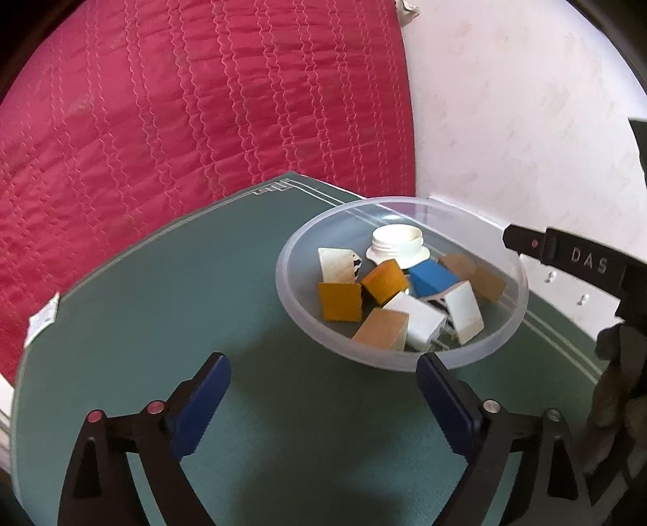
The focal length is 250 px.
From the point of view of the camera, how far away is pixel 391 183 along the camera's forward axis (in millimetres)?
766

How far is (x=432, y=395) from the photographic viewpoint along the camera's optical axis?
8.7cm

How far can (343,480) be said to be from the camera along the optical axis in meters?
0.111

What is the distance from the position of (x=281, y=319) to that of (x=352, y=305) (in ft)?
0.217

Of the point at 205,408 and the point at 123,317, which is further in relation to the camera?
the point at 123,317

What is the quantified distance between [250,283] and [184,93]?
0.451 meters

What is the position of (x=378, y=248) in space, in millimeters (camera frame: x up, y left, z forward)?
(34, -50, 229)

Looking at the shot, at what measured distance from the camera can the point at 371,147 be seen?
2.152 ft

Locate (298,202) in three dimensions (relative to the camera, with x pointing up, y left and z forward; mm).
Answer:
(135, 44, 393)

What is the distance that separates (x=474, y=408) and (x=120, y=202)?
614 millimetres

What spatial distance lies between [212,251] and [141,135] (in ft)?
1.111

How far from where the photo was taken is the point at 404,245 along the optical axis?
217 mm

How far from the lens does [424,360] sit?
0.320ft

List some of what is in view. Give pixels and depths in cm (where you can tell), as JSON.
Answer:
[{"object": "bare green table", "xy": [170, 307], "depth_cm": 24.3}, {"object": "clear bowl", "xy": [491, 338]}, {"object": "orange blocks", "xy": [339, 306], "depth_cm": 18.5}, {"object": "tan block", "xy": [380, 333], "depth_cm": 15.9}]

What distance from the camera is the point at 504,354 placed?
15.1 cm

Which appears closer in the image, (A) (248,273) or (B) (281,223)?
(A) (248,273)

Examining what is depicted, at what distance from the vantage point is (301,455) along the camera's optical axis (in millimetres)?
125

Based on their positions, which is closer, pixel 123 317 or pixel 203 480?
pixel 203 480
